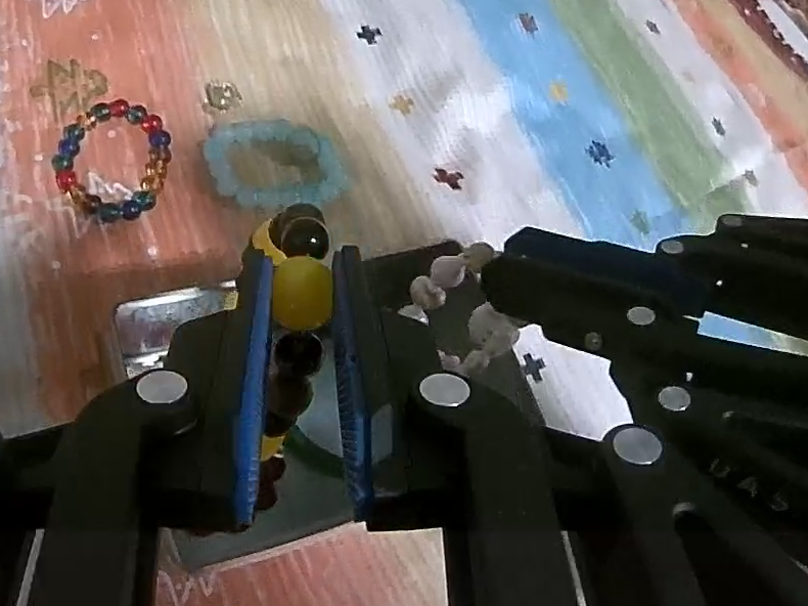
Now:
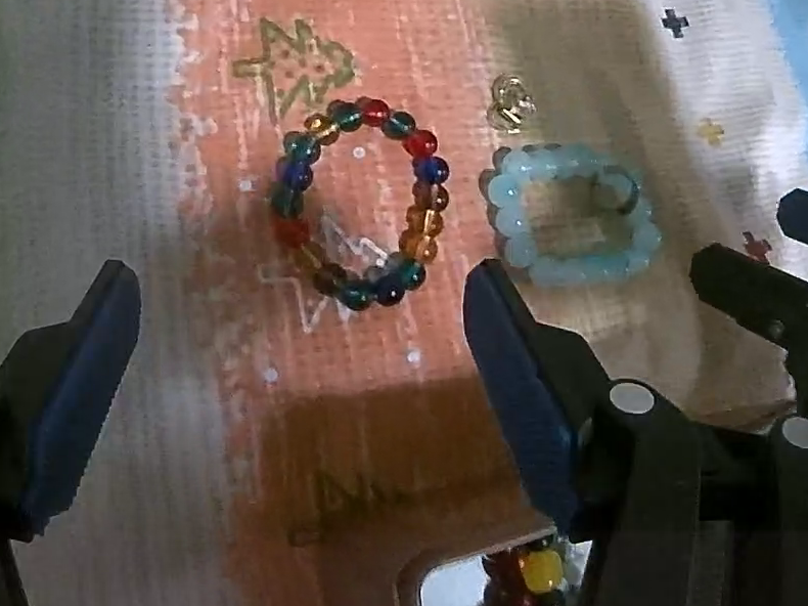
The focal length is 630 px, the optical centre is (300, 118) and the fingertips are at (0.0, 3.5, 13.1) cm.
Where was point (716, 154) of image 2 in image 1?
[407, 118]
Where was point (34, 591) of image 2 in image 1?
out of view
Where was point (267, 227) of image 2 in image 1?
[52, 180]
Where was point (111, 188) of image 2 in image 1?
out of view
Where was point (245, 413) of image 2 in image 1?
[41, 287]
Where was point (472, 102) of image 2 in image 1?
[191, 99]
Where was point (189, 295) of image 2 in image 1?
[3, 219]
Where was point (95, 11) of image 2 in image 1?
out of view
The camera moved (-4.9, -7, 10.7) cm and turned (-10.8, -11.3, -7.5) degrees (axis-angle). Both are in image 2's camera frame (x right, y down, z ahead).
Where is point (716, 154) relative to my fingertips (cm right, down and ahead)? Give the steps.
Match in image 1: (407, 118)
Lens distortion: too large to triangulate
Estimated depth: about 23.7 cm
Right of the camera: about 18.6 cm
Down from the camera: about 1.6 cm
Offset = (right, down, depth) - fingertips = (18.6, 1.6, 23.7) - (0.0, 3.5, 13.1) = (18.6, -1.9, 10.6) cm
Would closing now pinch that exact spot? no
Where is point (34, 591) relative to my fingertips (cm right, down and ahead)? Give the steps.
Match in image 1: out of view, so can't triangulate
Estimated depth: about 12.4 cm
Right of the camera: about -7.3 cm
Down from the camera: about 12.9 cm
Offset = (right, down, depth) - fingertips = (-7.3, 12.9, 12.4) - (0.0, 3.5, 13.1) = (-7.3, 9.4, -0.7) cm
Would closing now pinch that exact spot? no
